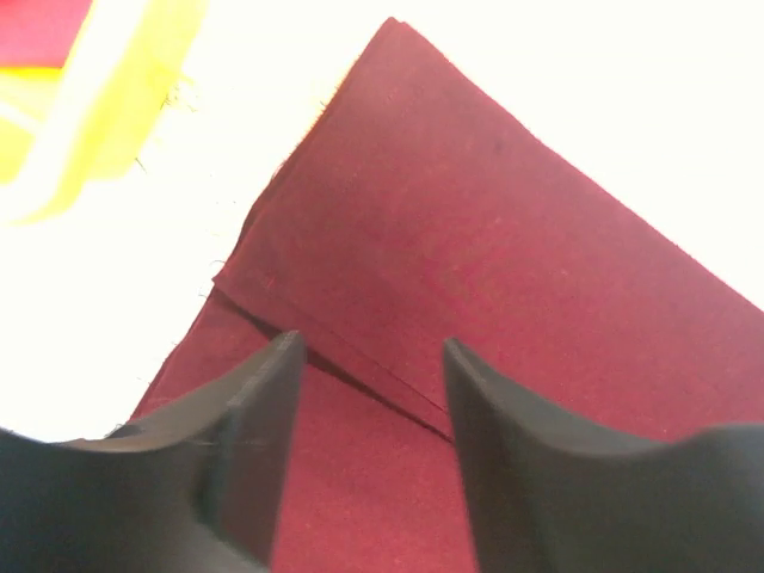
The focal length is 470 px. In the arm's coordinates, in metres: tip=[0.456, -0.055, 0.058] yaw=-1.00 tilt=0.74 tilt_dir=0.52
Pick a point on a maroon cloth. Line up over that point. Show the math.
Maroon cloth: pixel (420, 221)
Where the gripper would land: (365, 319)
Error right in the picture ≈ 0.022 m
Error up in the picture ≈ 0.039 m
Picture right, in the arm's axes = (cos(yaw), sin(yaw)) = (cos(-1.00), sin(-1.00)) = (0.540, -0.841)
Picture up, in the arm's axes = (-sin(yaw), cos(yaw)) = (0.841, 0.540)
Move = error right · picture right + error up · picture up = 0.022 · (0.540, -0.841) + 0.039 · (0.841, 0.540) = (0.045, 0.003) m
New position = tip + move = (0.456, -0.055) + (0.045, 0.003) = (0.501, -0.052) m
Distance to move = √(0.045² + 0.003²) = 0.045 m
Lined up before moving (within 0.02 m)? 0.045 ≥ 0.02, so no
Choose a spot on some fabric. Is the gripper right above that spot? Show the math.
Fabric: pixel (38, 29)
Where the gripper would land: (365, 319)
Error right in the picture ≈ -0.117 m
Error up in the picture ≈ 0.108 m
Picture right, in the arm's axes = (cos(yaw), sin(yaw)) = (cos(-1.00), sin(-1.00)) = (0.540, -0.841)
Picture up, in the arm's axes = (-sin(yaw), cos(yaw)) = (0.841, 0.540)
Move = error right · picture right + error up · picture up = -0.117 · (0.540, -0.841) + 0.108 · (0.841, 0.540) = (0.028, 0.157) m
New position = tip + move = (0.456, -0.055) + (0.028, 0.157) = (0.484, 0.102) m
Distance to move = √(0.028² + 0.157²) = 0.159 m
Lined up (within 0.02 m)? 0.159 ≥ 0.02, so no
